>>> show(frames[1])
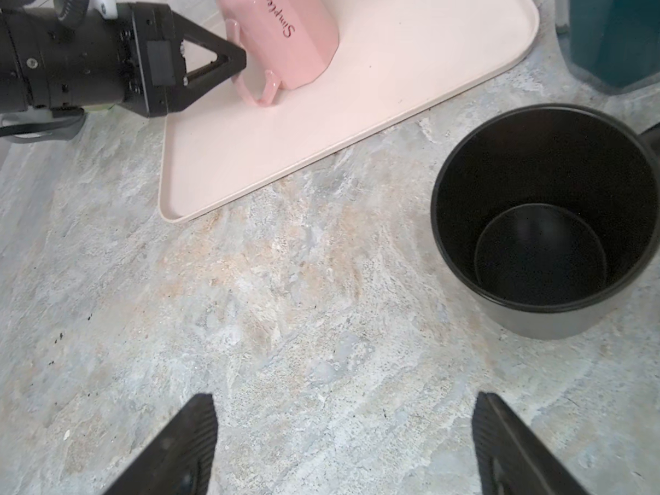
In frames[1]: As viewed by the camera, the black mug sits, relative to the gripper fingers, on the right.
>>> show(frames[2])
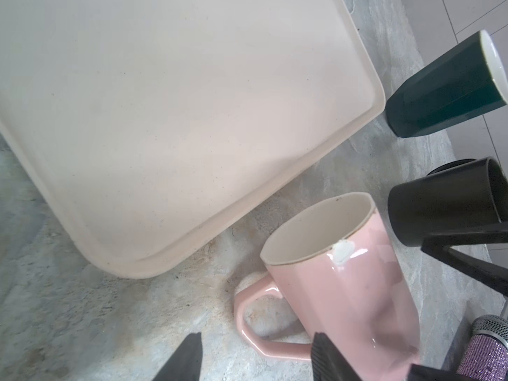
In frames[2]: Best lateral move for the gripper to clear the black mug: left.
